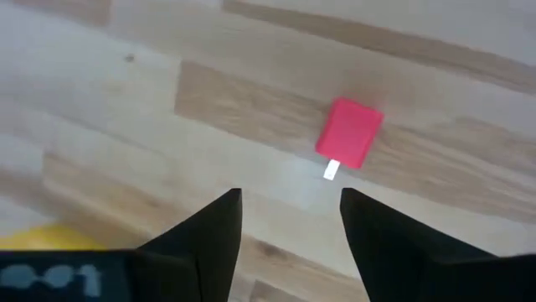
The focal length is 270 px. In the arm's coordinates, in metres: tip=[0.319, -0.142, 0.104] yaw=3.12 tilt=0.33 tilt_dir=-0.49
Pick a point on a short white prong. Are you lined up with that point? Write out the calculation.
Short white prong: at (332, 169)
Where the gripper would land: (320, 157)
Offset right in the picture ≈ 0.005 m
Offset up in the picture ≈ -0.016 m
Picture right, in the arm's axes = (cos(yaw), sin(yaw)) = (cos(3.12), sin(3.12)) = (-1.000, 0.022)
Picture up, in the arm's axes = (-sin(yaw), cos(yaw)) = (-0.022, -1.000)
Move = offset right * picture right + offset up * picture up = 0.005 * (-1.000, 0.022) + (-0.016) * (-0.022, -1.000) = (-0.005, 0.016) m
Target = tip + move = (0.319, -0.142) + (-0.005, 0.016) = (0.314, -0.126) m
Length of the move = sqrt((-0.005)^2 + 0.016^2) = 0.017 m
Lined up (within 0.02 m)? 0.017 < 0.02, so yes
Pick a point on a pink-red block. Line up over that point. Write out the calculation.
Pink-red block: at (349, 132)
Where the gripper would land: (320, 157)
Offset right in the picture ≈ 0.018 m
Offset up in the picture ≈ 0.017 m
Picture right, in the arm's axes = (cos(yaw), sin(yaw)) = (cos(3.12), sin(3.12)) = (-1.000, 0.022)
Picture up, in the arm's axes = (-sin(yaw), cos(yaw)) = (-0.022, -1.000)
Move = offset right * picture right + offset up * picture up = 0.018 * (-1.000, 0.022) + 0.017 * (-0.022, -1.000) = (-0.018, -0.017) m
Target = tip + move = (0.319, -0.142) + (-0.018, -0.017) = (0.301, -0.159) m
Length of the move = sqrt((-0.018)^2 + (-0.017)^2) = 0.025 m
Lined up already (within 0.02 m)? 0.025 >= 0.02, so no
